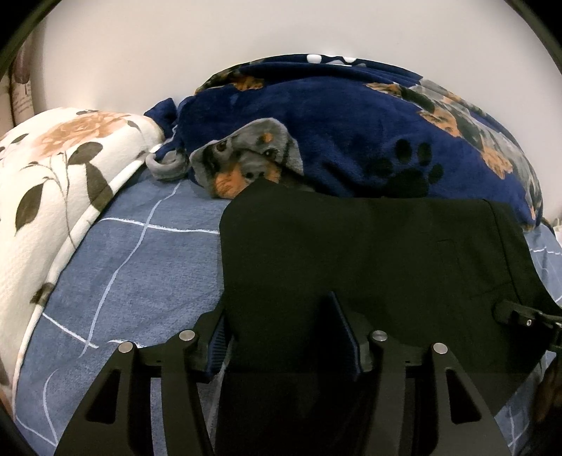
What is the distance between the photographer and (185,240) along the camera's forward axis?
0.548 feet

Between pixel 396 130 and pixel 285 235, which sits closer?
pixel 285 235

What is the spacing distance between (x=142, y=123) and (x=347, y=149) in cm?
29.5

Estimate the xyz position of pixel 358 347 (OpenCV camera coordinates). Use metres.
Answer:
(0.029, 0.041, 0.069)

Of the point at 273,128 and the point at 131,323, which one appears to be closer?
the point at 131,323

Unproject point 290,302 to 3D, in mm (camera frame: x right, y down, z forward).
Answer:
(4, 33, 106)

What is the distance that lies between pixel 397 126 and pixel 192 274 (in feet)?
0.722

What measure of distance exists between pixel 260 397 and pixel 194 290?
0.082 m

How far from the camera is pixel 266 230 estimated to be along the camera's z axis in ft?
0.424

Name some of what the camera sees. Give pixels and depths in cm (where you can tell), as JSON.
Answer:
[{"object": "blue checked bed sheet", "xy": [132, 266], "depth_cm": 14.4}, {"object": "white floral quilt", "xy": [53, 175]}, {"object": "black pants", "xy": [369, 253], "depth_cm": 13.7}]

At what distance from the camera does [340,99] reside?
176mm

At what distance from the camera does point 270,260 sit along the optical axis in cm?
11.8

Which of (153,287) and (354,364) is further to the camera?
(153,287)

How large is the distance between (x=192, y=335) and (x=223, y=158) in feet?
0.554

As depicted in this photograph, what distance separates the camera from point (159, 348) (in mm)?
66

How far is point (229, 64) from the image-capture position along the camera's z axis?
0.840 feet

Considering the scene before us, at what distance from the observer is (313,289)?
0.113 m

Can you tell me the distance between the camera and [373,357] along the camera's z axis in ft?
0.211
